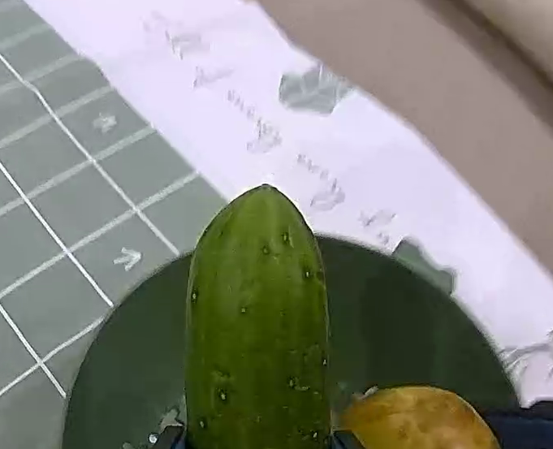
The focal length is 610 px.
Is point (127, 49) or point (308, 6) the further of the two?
point (308, 6)

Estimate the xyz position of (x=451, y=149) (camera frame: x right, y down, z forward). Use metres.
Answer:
(0.131, -0.058, 0.441)

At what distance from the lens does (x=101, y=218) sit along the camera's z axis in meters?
0.34

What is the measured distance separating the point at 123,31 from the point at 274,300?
0.38 meters

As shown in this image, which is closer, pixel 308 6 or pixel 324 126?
pixel 324 126

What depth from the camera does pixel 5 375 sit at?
0.904ft

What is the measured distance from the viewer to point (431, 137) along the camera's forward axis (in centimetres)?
44.4

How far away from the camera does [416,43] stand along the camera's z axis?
0.50m

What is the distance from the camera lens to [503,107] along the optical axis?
0.48m

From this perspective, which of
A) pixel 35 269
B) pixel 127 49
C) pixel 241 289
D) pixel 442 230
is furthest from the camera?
pixel 127 49

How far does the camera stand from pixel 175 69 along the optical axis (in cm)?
42.5

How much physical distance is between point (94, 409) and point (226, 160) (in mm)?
204

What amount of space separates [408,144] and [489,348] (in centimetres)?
21.1

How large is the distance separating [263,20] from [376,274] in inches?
11.39

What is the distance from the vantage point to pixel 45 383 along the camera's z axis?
0.913ft

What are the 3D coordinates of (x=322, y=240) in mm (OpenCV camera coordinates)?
(20, 7, 266)

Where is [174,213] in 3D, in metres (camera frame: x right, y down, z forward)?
(-0.059, -0.007, 0.354)

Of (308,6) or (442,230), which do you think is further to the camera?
(308,6)

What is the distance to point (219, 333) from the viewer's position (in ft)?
0.39

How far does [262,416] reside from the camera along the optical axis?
0.12 meters

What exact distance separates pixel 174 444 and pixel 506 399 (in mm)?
175

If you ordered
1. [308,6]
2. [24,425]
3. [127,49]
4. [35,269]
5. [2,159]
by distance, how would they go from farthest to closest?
1. [308,6]
2. [127,49]
3. [2,159]
4. [35,269]
5. [24,425]

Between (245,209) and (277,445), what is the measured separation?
5.0cm
